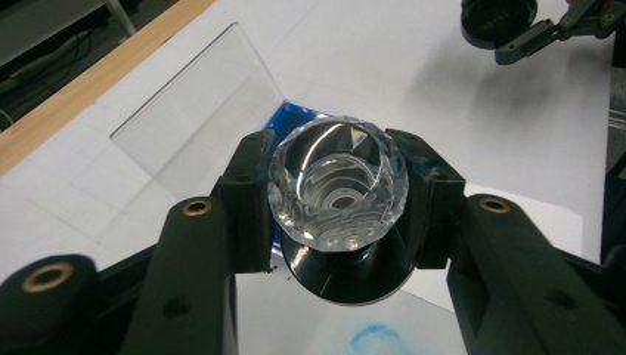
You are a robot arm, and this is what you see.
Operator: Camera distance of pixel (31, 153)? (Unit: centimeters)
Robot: 35.4 centimeters
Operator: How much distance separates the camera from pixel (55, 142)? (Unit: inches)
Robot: 13.2 inches
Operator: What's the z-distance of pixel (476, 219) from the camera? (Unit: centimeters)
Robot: 7.2 centimeters
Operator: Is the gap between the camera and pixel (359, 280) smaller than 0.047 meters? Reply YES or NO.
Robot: NO
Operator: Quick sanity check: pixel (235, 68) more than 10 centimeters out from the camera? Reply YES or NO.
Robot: YES
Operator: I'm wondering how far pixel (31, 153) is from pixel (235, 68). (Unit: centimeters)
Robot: 26.9 centimeters
